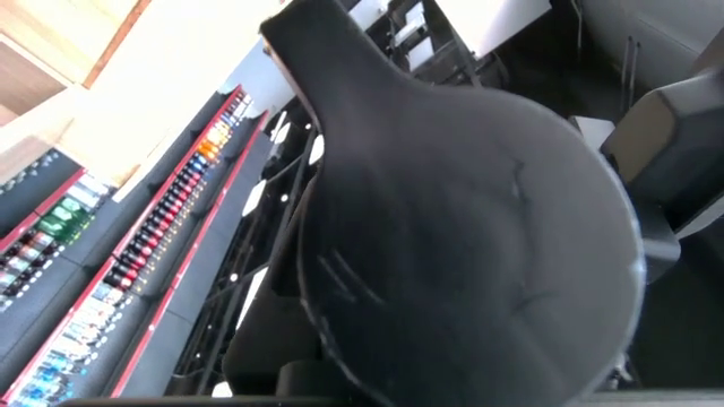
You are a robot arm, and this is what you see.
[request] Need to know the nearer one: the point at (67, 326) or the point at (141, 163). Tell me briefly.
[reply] The point at (141, 163) is in front.
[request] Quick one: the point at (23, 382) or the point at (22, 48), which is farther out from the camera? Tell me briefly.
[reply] Probably the point at (23, 382).
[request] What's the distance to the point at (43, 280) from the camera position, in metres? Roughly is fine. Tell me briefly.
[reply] Around 2.0 m.
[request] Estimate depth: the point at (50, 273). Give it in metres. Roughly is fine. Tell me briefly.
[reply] Around 2.1 m.
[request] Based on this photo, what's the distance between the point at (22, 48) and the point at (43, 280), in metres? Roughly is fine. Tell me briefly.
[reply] Best guess: 1.9 m.
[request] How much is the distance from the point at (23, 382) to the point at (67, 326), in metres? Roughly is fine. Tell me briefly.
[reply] It comes to 0.3 m.
